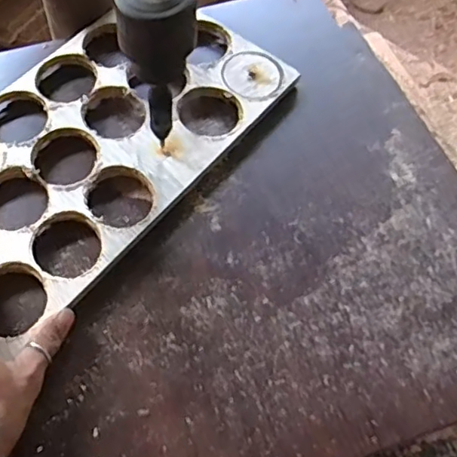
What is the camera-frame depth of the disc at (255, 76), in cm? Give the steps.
Edge pixels: (222, 74), (281, 74)
Real size parallel to the image plane ≈ 5.4 cm
Size in pixels = 281 - 222 = 59 px
Focal length ≈ 590 px
Distance from the camera = focal length * real size / size in pixels = 590 * 5.4 / 59 = 54.0 cm
